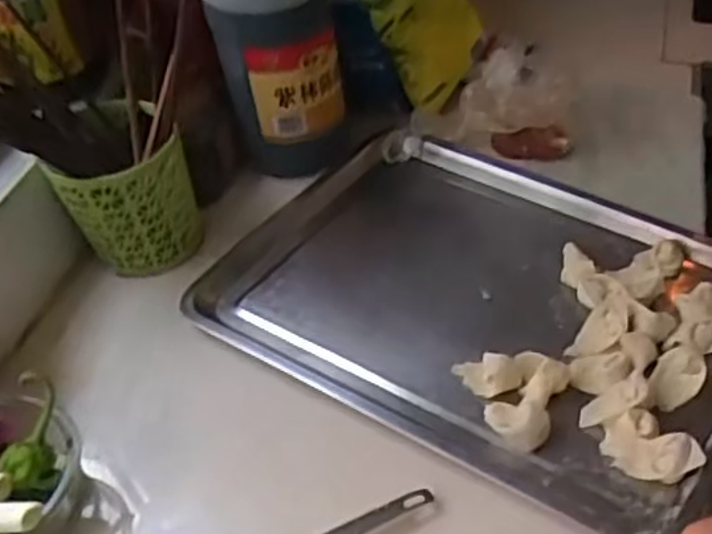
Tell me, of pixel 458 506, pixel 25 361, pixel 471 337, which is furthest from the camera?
pixel 25 361

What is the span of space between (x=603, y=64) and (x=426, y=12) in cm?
22.7

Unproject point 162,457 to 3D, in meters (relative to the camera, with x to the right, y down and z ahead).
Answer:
(-0.159, 0.162, 0.738)

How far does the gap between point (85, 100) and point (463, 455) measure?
0.490m

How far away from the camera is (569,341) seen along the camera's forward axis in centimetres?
72.4

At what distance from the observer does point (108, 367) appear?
79.2 centimetres

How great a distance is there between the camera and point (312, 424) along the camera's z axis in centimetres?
69.4

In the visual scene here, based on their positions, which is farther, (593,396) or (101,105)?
(101,105)

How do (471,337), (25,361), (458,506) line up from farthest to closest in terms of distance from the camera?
(25,361), (471,337), (458,506)

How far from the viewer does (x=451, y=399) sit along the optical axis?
0.692 metres

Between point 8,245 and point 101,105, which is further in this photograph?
point 101,105

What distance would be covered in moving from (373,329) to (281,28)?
0.297 metres

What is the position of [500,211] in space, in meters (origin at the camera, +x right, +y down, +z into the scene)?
(0.153, -0.059, 0.872)

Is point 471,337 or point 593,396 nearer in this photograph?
point 593,396

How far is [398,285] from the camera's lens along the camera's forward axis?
2.630ft

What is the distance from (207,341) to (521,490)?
12.41 inches

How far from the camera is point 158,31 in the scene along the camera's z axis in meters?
0.904

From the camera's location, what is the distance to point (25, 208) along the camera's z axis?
0.769 metres

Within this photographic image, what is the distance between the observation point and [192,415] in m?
0.744

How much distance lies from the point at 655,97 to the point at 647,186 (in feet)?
0.512

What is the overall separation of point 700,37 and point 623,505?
72.4 centimetres

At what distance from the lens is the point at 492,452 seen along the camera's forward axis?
0.650 m

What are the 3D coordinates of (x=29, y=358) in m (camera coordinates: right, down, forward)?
(-0.288, 0.085, 0.820)
